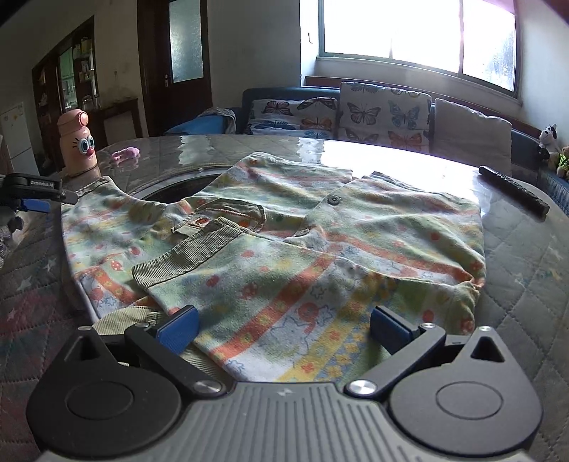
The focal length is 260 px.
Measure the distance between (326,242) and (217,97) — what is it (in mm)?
2174

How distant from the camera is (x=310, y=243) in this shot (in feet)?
0.687

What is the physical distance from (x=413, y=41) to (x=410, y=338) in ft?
9.045

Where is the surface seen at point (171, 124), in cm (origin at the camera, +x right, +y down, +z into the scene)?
(-119.9, -128.8, 240.3)

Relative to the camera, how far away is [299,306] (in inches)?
5.95

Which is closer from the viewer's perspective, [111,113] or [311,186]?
[311,186]

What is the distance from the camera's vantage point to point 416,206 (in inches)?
10.44

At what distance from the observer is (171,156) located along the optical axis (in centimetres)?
45.0

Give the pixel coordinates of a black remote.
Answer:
(511, 190)

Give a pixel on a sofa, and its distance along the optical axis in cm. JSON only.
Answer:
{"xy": [373, 114], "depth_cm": 142.2}

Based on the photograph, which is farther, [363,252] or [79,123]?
[79,123]

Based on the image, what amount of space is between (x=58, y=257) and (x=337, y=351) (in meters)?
0.292

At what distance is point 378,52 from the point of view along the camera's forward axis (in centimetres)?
187.1

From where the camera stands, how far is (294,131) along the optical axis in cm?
152.5

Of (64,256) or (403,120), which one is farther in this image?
(403,120)

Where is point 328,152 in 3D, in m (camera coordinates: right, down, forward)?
(0.076, -0.163, 0.436)

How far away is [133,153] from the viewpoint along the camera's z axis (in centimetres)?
47.4

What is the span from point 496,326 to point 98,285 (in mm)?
302

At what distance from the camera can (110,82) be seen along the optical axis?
2.014 m
